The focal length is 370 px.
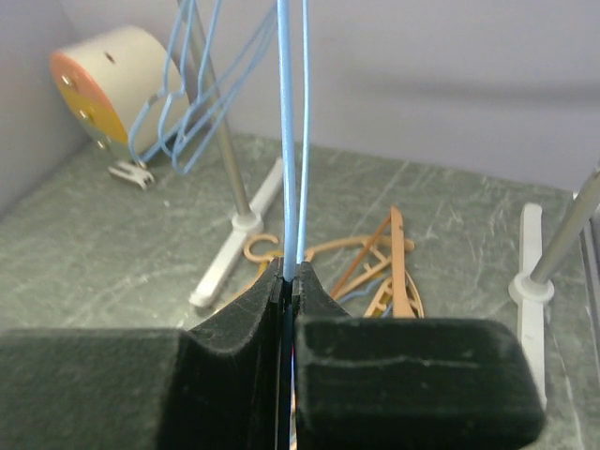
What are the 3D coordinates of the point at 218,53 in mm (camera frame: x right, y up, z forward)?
(-190, 364, 791)

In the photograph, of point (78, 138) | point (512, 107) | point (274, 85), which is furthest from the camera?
point (78, 138)

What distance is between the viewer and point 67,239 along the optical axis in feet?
2.373

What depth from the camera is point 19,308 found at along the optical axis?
24.62 inches

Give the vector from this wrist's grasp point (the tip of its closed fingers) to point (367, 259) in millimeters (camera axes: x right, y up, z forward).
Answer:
(109, -48, 500)

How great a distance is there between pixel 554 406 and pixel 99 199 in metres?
0.887

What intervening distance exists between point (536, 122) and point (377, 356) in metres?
0.781

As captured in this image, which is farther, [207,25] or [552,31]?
[207,25]

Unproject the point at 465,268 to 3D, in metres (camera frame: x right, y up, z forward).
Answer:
(0.270, -0.079, 0.625)

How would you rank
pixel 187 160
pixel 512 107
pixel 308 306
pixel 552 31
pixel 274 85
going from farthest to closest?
pixel 187 160 > pixel 274 85 > pixel 512 107 > pixel 552 31 > pixel 308 306

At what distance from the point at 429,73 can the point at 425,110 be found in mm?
76

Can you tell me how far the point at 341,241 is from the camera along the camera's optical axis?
26.46 inches

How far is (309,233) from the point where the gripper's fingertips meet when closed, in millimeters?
546

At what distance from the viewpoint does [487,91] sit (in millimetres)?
659

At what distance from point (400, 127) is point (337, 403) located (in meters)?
0.798

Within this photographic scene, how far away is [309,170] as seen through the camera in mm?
817

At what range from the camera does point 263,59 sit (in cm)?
76.5

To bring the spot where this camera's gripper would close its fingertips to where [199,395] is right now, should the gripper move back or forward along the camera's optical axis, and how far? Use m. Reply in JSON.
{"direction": "back", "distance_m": 0.111}

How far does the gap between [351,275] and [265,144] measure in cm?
41.4

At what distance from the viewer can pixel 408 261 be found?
2.108 feet

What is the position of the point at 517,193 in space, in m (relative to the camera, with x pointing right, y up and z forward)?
(0.423, 0.058, 0.733)

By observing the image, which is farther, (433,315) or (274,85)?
(274,85)

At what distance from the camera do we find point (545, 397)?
47.5 centimetres

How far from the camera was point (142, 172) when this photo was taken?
31.63 inches

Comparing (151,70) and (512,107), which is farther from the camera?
(151,70)

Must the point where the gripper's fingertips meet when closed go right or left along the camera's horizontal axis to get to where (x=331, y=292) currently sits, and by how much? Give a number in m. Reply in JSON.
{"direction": "right", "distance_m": 0.043}

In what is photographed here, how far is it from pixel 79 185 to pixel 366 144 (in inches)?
25.86
